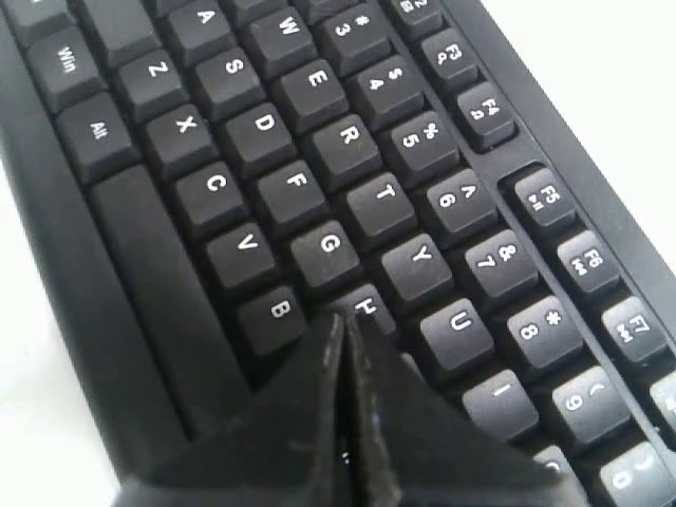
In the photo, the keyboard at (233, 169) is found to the left of the gripper.
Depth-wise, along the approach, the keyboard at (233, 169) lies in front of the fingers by 0.037 meters.
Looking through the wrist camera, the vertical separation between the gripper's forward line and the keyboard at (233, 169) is 0.040 meters up.
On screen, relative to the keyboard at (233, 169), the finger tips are lower.
